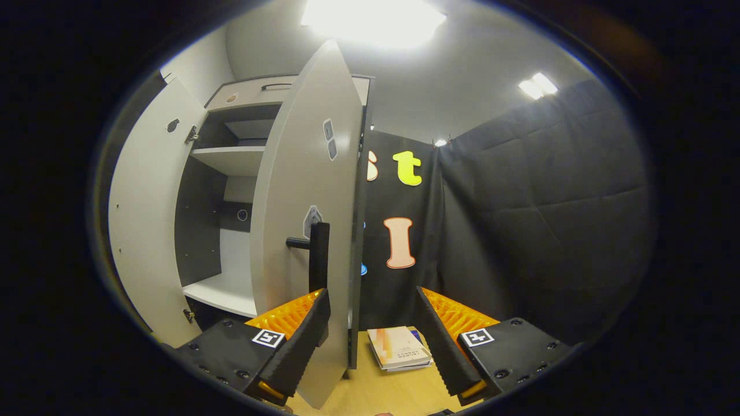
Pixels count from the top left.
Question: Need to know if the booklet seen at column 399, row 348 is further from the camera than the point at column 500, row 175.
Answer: No.

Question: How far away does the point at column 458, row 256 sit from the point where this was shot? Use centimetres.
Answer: 92.1 centimetres.

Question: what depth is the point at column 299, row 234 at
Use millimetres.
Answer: 170 millimetres.

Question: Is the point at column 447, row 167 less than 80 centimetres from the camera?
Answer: No.

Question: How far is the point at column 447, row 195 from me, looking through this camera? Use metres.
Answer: 1.107 metres.

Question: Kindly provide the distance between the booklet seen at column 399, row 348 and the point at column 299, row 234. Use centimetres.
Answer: 68.6 centimetres.

